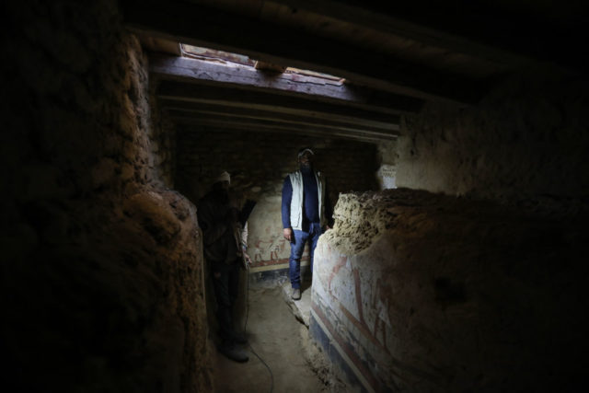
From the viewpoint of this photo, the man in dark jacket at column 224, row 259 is 113.7 in away.
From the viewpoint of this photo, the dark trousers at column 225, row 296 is 114.2 in away.
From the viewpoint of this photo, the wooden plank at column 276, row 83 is 91.7 in away.
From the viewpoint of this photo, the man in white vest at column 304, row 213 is 141.8 in away.
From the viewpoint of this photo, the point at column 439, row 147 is 99.4 in away.
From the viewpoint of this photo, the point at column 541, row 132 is 73.9 in away.
